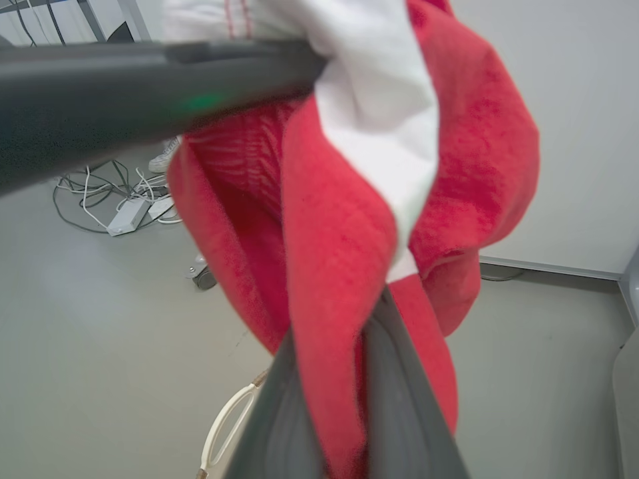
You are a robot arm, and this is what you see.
Operator: Can you measure the spot at (588,94) to the spot at (170,342) in m? Leave out the unit.
Robot: 0.908
Operator: How far from the camera would you say the spot at (558,88) is in m? Leave out the unit.
Robot: 0.425
Operator: Which object lies further away from the lens, the spot at (95,215) or the spot at (95,279)?
Robot: spot at (95,215)
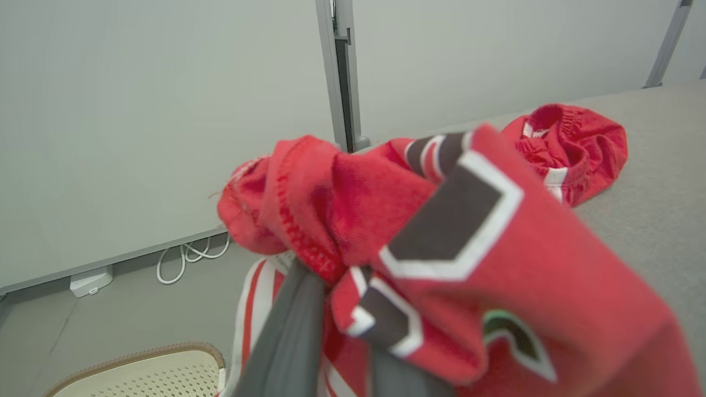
Operator: Can you measure the spot at (280,52) to the spot at (333,254) in m? Leave out the unit.
Robot: 0.622
Operator: How far from the camera would you say the spot at (72,142) is in m? Leave out the unit.
Robot: 0.554
Operator: Which object lies further away from the lens, the spot at (280,52) or the spot at (174,20)?
Robot: spot at (280,52)
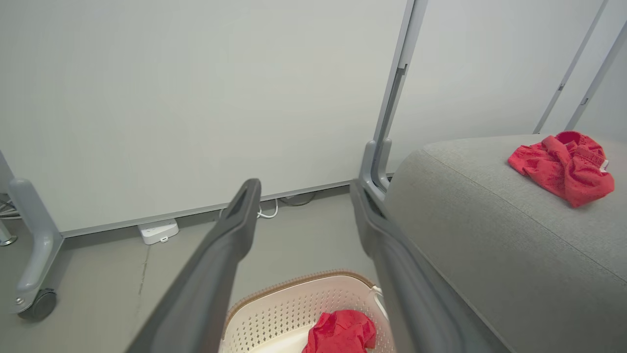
Operator: Can you measure the spot at (342,79) to the spot at (182,226) in m? Leave out the unit.
Robot: 0.653
Operator: How far from the camera would you say the spot at (182,226) is in m? Leave out the unit.
Robot: 0.733
Operator: Which object lies further away from the lens, the spot at (406,21) or the spot at (90,180)?
Robot: spot at (406,21)
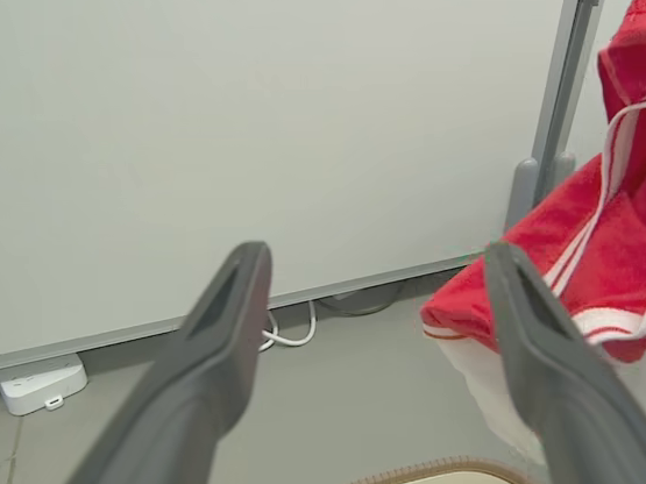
Operator: Can you measure the spot at (21,121) to the spot at (191,19) in m? Leave out the unit.
Robot: 0.195
Operator: How far from the camera would you say the spot at (336,155) is in m? Leave out the unit.
Robot: 0.726
Operator: Which object lies further away from the lens, the spot at (233,365) or the spot at (445,415)?
Robot: spot at (445,415)
